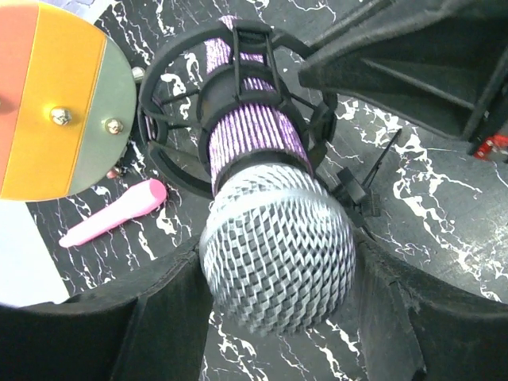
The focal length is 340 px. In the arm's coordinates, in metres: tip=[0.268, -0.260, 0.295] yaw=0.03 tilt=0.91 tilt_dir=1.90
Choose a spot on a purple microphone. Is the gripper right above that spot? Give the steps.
Purple microphone: pixel (276, 237)
Where the gripper would land: (367, 203)
Error right in the image ≈ 0.017 m, ignoring height (the point only appears left of the landing spot because of the viewpoint)
Error up in the image ≈ 0.006 m, ignoring height (the point only appears below the landing spot because of the viewpoint)
Image right, in the arm's axes = (cos(yaw), sin(yaw)) = (cos(0.03), sin(0.03)) = (1.000, 0.030)
Image up, in the arm's axes = (-sin(yaw), cos(yaw)) = (-0.030, 1.000)
Move = error right * image right + error up * image up = 0.017 * (1.000, 0.030) + 0.006 * (-0.030, 1.000) = (0.017, 0.007) m
New position = tip + move = (0.268, -0.260) + (0.017, 0.007) = (0.285, -0.253) m
Length of the move = sqrt(0.017^2 + 0.007^2) = 0.018 m
Lined up (within 0.02 m)? 0.018 < 0.02, so yes
